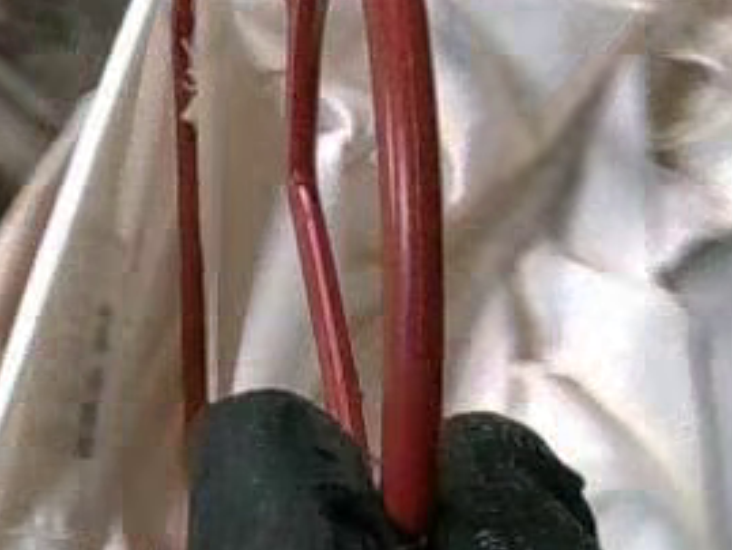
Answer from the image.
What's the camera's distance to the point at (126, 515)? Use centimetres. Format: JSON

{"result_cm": 15.5}

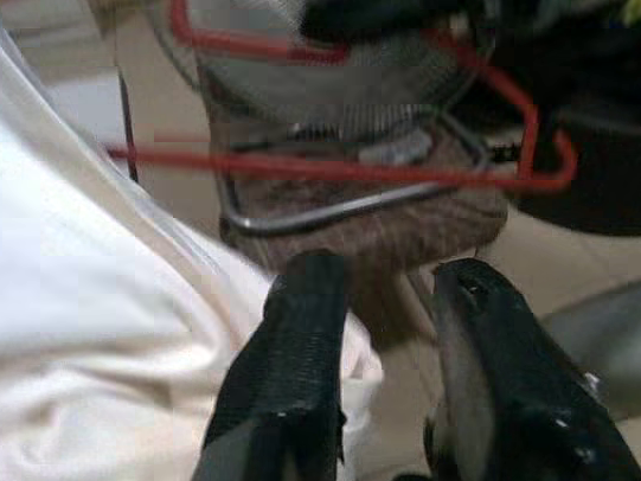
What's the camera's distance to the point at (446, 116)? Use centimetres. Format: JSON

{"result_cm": 83.6}

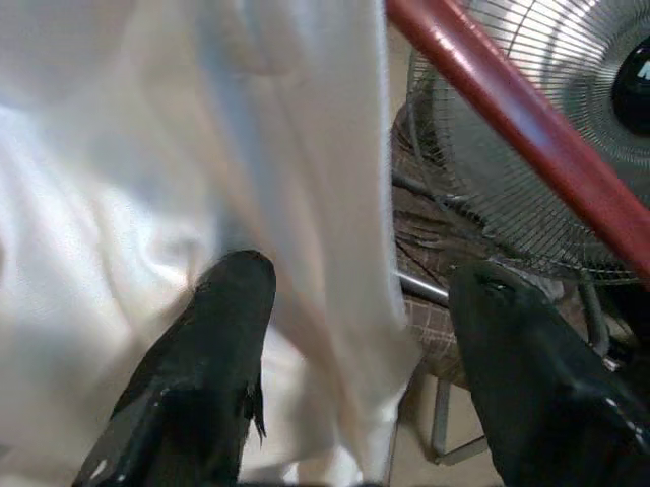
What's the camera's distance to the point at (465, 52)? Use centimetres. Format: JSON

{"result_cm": 8.4}

